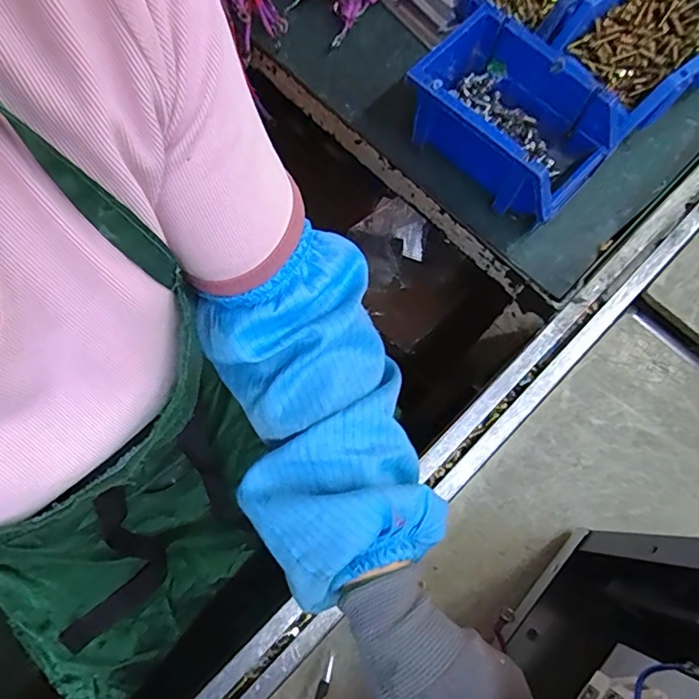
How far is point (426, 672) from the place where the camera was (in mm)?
249

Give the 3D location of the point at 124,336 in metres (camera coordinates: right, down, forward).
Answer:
(-0.105, -0.006, 0.237)

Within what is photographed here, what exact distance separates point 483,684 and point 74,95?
0.30 metres

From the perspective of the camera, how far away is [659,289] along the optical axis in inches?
19.08

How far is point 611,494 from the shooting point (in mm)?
429

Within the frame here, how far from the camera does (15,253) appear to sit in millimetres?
189

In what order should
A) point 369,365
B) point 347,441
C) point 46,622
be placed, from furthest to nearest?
point 46,622 → point 369,365 → point 347,441

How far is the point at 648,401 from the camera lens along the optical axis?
45.4 centimetres

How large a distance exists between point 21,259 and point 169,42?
9.5cm

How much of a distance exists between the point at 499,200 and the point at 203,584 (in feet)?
1.61

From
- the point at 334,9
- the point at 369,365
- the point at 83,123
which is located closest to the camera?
the point at 83,123

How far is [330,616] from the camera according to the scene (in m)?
0.40

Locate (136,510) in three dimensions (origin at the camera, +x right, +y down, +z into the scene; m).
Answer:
(-0.188, 0.143, 0.439)

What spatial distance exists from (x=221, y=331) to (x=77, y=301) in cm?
9.9

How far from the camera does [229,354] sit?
305mm

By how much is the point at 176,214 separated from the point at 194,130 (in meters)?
0.04

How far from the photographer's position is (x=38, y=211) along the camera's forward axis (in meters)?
0.18

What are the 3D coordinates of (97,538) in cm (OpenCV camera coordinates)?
(-22.8, 17.2, 44.8)

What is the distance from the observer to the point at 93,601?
1.552 feet

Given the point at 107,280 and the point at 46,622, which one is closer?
the point at 107,280

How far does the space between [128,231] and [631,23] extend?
491 mm

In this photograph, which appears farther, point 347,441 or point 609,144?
point 609,144

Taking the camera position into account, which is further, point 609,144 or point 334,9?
point 334,9
